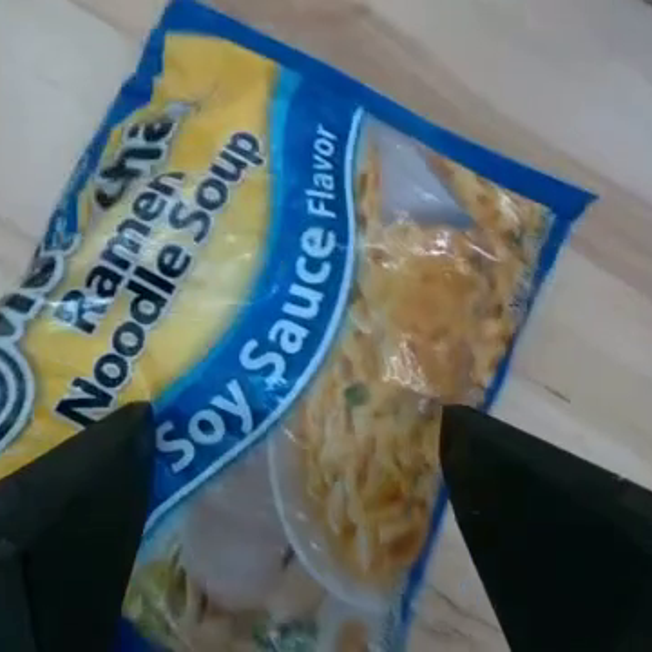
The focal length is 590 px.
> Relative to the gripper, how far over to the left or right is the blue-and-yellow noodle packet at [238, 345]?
Left by 0.5 inches
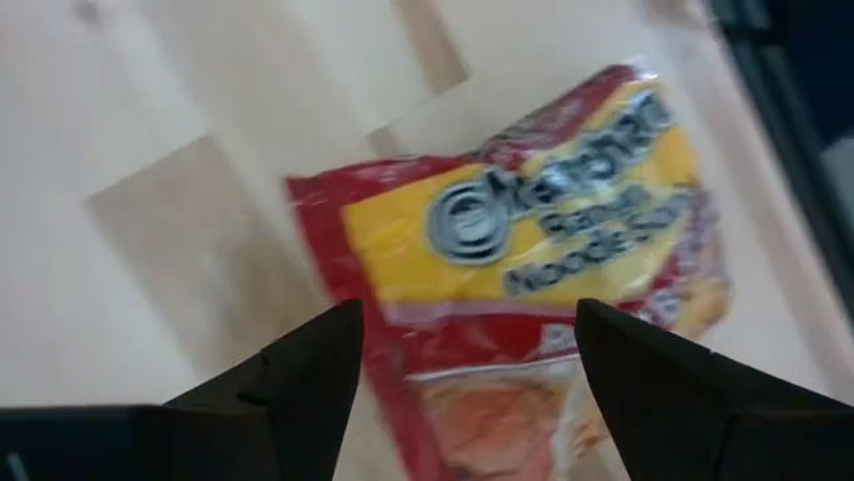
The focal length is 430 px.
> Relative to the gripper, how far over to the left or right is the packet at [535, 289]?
Right by 0.7 inches
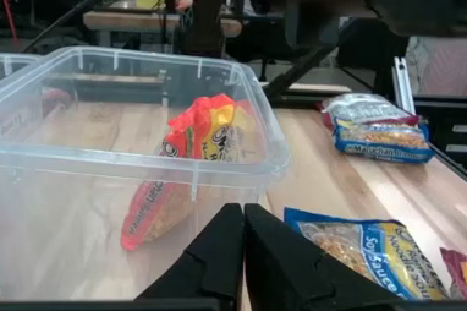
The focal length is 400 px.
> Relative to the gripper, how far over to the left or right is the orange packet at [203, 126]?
Left by 0.5 inches
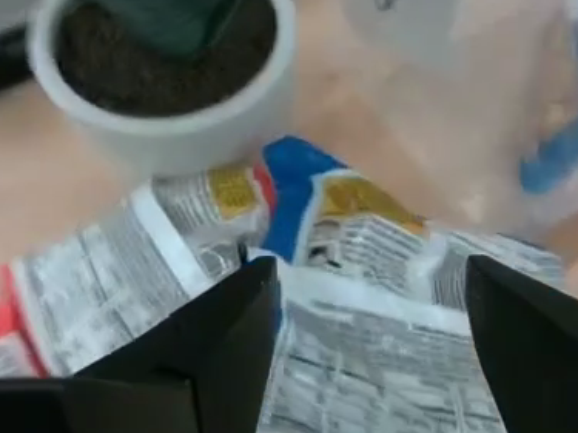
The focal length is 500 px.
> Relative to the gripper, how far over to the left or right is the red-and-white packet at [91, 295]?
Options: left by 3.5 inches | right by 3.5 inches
left by 3.5 inches
